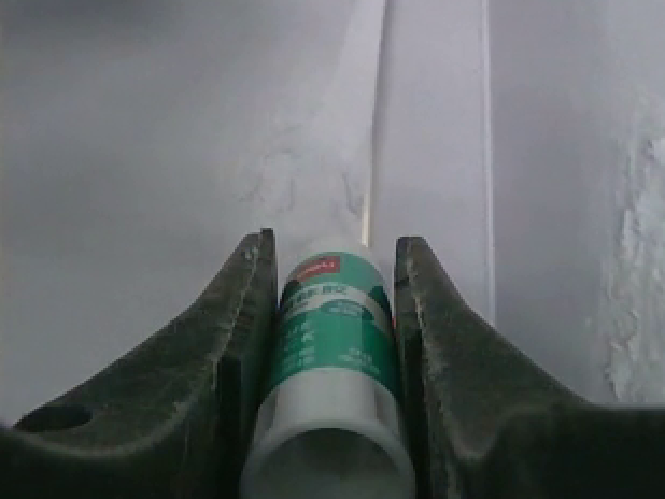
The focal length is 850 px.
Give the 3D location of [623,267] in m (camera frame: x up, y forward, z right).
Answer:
(-0.004, 0.187, 0.065)

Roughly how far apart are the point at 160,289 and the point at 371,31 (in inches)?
2.94

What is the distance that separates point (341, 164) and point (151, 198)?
0.04 metres

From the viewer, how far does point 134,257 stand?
0.19 m

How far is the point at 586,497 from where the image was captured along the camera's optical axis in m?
0.04

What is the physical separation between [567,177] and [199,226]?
0.274 ft

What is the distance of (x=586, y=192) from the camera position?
0.616 ft

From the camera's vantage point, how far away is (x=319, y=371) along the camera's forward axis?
0.350ft

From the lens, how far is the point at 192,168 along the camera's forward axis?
0.627 ft

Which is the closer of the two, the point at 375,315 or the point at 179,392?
the point at 179,392

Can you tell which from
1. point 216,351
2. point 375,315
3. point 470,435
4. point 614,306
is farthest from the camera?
point 614,306

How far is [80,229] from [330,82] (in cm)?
6.5

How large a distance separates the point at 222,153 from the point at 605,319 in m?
0.09

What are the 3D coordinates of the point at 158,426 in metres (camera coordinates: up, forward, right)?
(-0.015, 0.076, -0.015)

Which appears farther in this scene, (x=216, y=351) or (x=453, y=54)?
(x=453, y=54)

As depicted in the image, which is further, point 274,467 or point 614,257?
point 614,257

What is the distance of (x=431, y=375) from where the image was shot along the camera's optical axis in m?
0.09

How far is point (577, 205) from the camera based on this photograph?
0.19 metres

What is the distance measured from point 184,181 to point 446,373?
0.11 metres

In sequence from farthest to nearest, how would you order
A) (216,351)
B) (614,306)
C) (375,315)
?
(614,306)
(375,315)
(216,351)

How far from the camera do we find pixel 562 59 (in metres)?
0.19

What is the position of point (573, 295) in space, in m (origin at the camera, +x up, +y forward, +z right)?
(-0.010, 0.188, 0.054)

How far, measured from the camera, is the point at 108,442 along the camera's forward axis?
7.2cm
